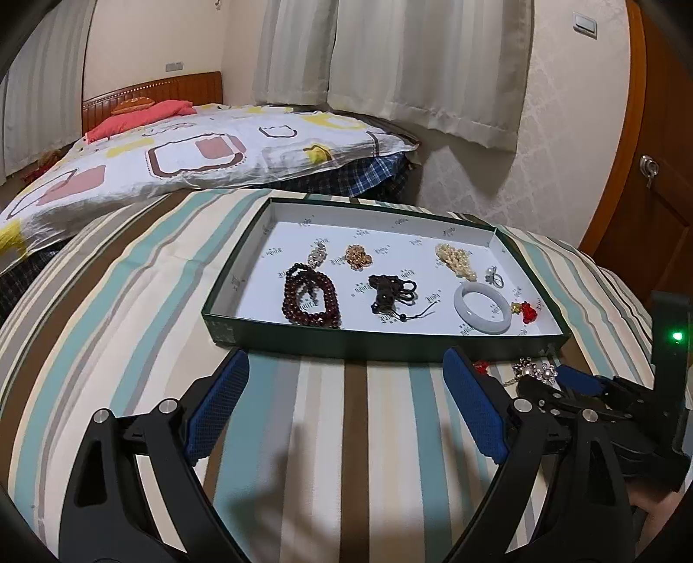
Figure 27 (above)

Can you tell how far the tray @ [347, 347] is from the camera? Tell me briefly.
Its depth is about 18.4 cm.

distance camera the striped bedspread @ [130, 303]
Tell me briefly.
About 19.9 cm.

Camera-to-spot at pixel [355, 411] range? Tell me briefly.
Close to 16.4 cm.

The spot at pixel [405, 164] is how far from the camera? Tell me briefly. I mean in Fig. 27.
Roughly 99.6 cm from the viewpoint.

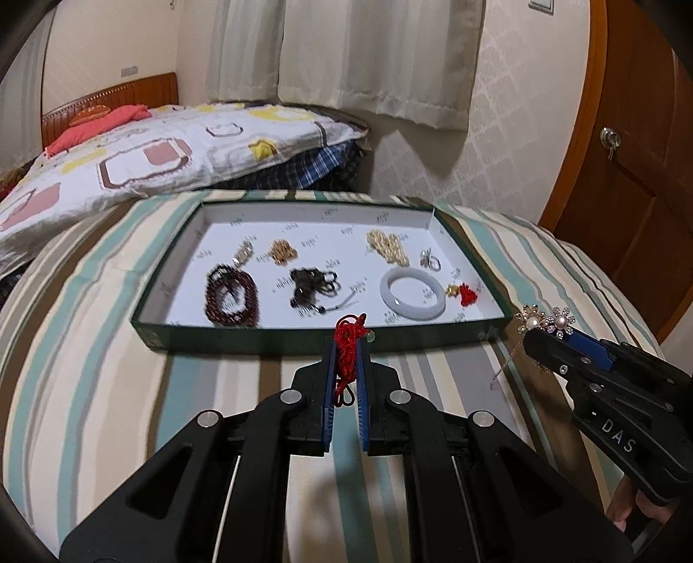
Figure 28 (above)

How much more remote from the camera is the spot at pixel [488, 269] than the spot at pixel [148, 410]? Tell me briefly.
It's 18.5 cm deeper.

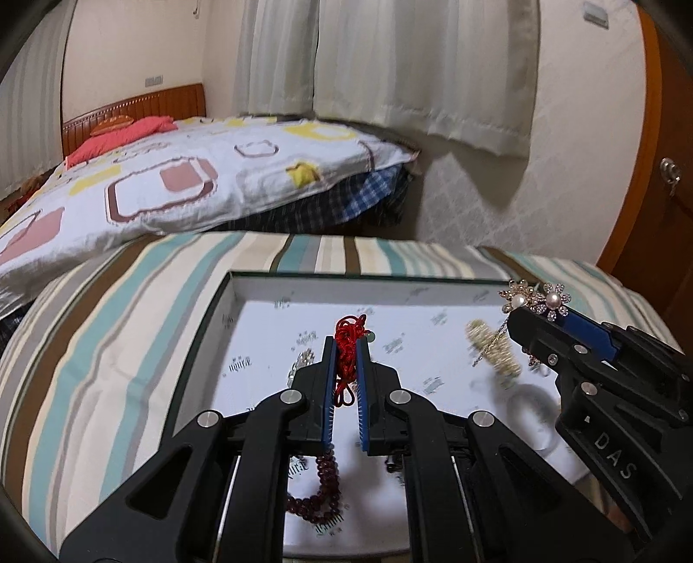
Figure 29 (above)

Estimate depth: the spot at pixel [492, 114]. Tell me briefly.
The depth is 53.8 cm.

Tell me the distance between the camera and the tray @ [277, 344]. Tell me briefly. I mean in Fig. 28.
Somewhere near 18.6 cm.

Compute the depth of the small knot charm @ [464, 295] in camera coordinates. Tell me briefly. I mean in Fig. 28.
Estimated at 26.9 cm.

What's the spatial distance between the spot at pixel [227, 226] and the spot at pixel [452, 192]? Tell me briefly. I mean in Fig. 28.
About 80.5 cm apart.

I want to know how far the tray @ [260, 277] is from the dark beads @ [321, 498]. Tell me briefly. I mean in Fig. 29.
Somewhere around 18.4 cm.

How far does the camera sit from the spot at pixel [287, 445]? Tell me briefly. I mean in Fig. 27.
Around 13.9 cm.

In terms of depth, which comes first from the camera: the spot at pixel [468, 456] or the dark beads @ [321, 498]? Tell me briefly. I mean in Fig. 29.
The spot at pixel [468, 456] sits closer.

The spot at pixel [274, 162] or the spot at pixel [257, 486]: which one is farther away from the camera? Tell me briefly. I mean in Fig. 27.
I'd go with the spot at pixel [274, 162].

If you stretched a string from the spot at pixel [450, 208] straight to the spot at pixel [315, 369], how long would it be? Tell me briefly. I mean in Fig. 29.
About 90.7 cm.

